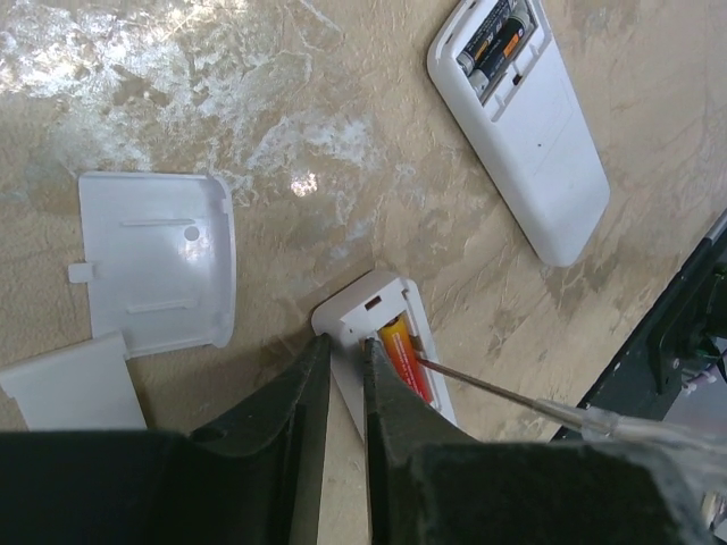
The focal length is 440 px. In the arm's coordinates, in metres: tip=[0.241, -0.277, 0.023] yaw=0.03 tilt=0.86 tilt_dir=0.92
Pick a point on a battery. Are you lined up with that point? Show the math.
Battery: at (473, 51)
Spot straight below the gripper: (346, 349)
Gap right in the picture ~ 0.052 m
Gap up in the picture ~ 0.100 m
Picture right, in the arm's axes = (cos(yaw), sin(yaw)) = (cos(0.03), sin(0.03)) = (1.000, 0.030)
Picture up, in the arm's axes = (-sin(yaw), cos(yaw)) = (-0.030, 1.000)
Move = gap right * picture right + gap up * picture up = 0.052 * (1.000, 0.030) + 0.100 * (-0.030, 1.000) = (0.049, 0.102) m
Goal = tip + move = (0.241, -0.277) + (0.049, 0.102) = (0.290, -0.175) m
Distance to move = sqrt(0.049**2 + 0.102**2) = 0.113 m
Lined up (within 0.02 m)? 0.113 >= 0.02, so no
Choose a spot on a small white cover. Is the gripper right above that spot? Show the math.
Small white cover: at (157, 269)
Spot straight below the gripper: (346, 349)
Gap right in the picture ~ -0.054 m
Gap up in the picture ~ 0.032 m
Picture right, in the arm's axes = (cos(yaw), sin(yaw)) = (cos(0.03), sin(0.03)) = (1.000, 0.030)
Picture up, in the arm's axes = (-sin(yaw), cos(yaw)) = (-0.030, 1.000)
Move = gap right * picture right + gap up * picture up = -0.054 * (1.000, 0.030) + 0.032 * (-0.030, 1.000) = (-0.055, 0.030) m
Goal = tip + move = (0.241, -0.277) + (-0.055, 0.030) = (0.186, -0.247) m
Distance to move = sqrt((-0.055)**2 + 0.030**2) = 0.063 m
Lined up (within 0.02 m)? 0.063 >= 0.02, so no
